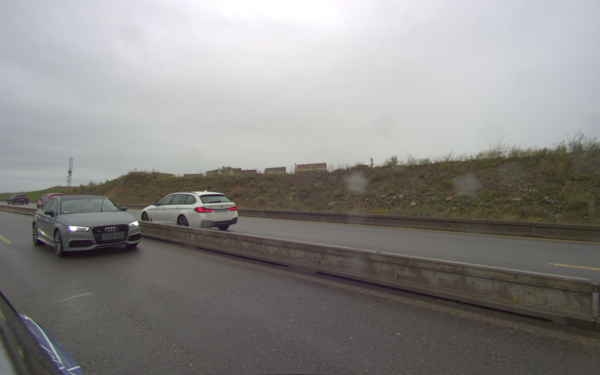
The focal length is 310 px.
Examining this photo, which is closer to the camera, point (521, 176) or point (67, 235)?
point (67, 235)

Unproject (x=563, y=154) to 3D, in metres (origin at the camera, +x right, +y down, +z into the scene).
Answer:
(14.78, -1.73, 17.20)

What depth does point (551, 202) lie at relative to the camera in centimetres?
1510

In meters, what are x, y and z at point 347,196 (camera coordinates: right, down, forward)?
(3.89, 0.73, 23.27)

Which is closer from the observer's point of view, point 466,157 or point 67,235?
point 67,235

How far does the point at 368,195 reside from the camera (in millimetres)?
22225

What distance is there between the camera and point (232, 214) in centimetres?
937

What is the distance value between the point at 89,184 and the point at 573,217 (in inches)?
2945

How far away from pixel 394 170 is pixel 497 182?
680 centimetres

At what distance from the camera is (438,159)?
73.9 feet

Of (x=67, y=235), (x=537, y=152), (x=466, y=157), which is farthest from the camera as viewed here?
(x=466, y=157)

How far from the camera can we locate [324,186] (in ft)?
87.1

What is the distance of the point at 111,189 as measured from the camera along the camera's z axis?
168ft

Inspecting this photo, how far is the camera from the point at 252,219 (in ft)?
31.8

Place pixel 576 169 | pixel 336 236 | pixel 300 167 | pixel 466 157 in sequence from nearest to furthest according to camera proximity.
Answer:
pixel 336 236 < pixel 576 169 < pixel 466 157 < pixel 300 167

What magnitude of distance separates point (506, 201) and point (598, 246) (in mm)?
8615

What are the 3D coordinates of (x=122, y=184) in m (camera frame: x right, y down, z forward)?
(-25.83, -0.30, 46.56)

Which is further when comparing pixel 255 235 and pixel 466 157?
pixel 466 157

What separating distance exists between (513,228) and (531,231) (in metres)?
0.47

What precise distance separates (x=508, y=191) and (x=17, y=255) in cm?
2074

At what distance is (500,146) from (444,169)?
11.5ft

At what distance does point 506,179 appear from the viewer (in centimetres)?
1791

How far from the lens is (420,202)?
1739 cm
